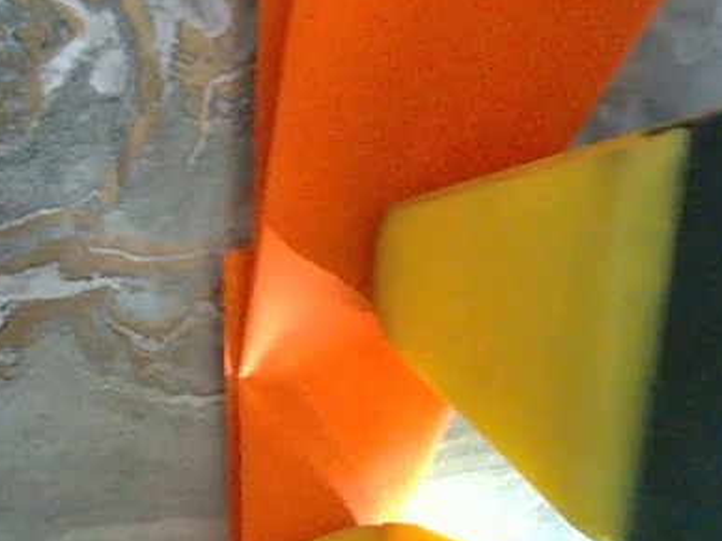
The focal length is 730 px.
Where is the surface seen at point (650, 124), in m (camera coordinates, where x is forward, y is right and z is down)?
(0.113, 0.045, -0.023)

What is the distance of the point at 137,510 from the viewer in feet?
0.268

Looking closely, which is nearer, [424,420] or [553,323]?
[553,323]

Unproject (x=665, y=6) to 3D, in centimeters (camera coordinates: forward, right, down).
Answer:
(11.0, 4.6, -4.0)

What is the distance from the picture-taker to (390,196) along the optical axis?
3.52 inches

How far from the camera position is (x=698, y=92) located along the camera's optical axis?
0.118 m

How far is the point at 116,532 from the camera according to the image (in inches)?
3.18

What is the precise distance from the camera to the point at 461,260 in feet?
0.243

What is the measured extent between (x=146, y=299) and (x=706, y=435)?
0.181ft

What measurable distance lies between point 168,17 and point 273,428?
47 mm

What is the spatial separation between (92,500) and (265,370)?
23 mm

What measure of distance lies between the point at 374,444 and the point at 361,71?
0.047m

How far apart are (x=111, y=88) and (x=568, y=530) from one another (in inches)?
3.91

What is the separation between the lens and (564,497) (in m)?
0.062

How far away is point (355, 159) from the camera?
86 millimetres

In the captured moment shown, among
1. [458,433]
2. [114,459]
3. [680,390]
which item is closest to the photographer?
[680,390]

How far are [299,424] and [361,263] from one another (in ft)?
0.069

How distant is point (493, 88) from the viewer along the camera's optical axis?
0.093m

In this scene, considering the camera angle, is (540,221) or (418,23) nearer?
(540,221)

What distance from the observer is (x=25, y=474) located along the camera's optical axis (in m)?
0.075

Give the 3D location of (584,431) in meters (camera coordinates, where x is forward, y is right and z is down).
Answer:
(0.060, 0.018, 0.013)

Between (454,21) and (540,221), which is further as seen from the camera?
(454,21)

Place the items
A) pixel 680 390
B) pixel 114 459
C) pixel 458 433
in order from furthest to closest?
pixel 458 433 → pixel 114 459 → pixel 680 390
